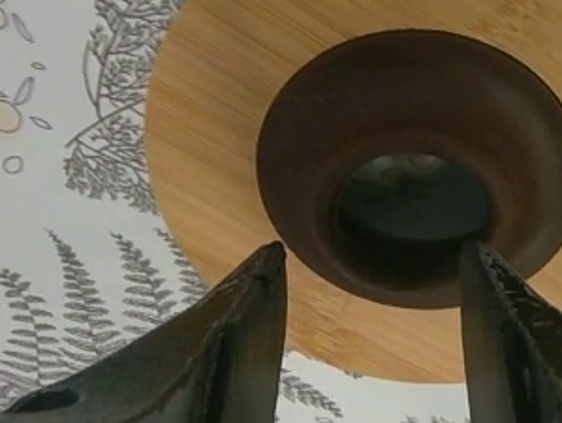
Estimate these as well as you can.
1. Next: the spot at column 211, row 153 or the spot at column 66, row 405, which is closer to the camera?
spot at column 66, row 405
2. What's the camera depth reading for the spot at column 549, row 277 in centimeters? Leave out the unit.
16.2
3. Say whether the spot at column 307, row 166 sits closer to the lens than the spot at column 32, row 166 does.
yes
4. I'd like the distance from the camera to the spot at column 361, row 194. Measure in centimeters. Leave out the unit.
16.6
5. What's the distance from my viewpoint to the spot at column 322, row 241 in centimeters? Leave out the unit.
16.3
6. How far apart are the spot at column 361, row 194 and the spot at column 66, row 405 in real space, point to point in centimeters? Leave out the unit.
10.2
